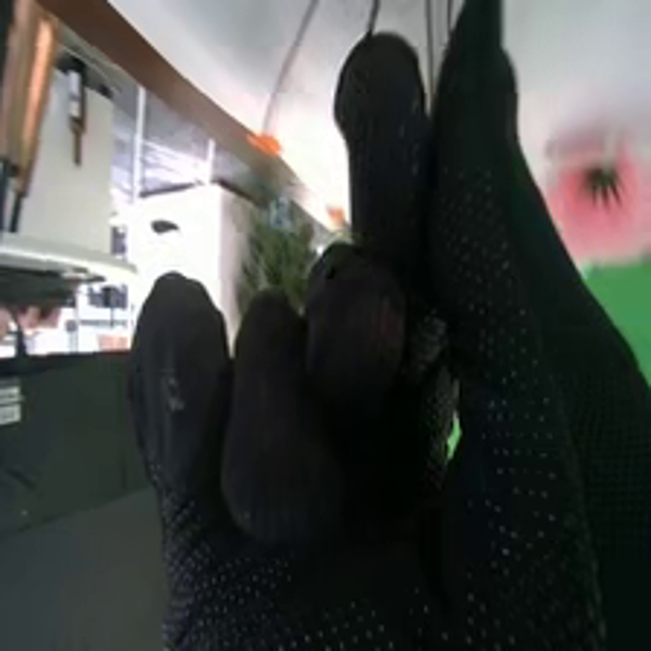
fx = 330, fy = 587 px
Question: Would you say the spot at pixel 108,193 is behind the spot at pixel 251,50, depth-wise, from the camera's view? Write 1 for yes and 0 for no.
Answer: 1

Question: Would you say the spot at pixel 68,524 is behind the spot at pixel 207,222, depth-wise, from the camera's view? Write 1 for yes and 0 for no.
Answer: 0

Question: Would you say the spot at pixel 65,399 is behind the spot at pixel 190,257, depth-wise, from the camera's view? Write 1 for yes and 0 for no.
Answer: 0

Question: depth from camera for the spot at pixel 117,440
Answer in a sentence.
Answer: Looking through the camera, the spot at pixel 117,440 is about 604 mm away.

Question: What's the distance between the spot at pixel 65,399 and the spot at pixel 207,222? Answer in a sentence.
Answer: The segment joining the spot at pixel 65,399 and the spot at pixel 207,222 has a length of 2538 mm.

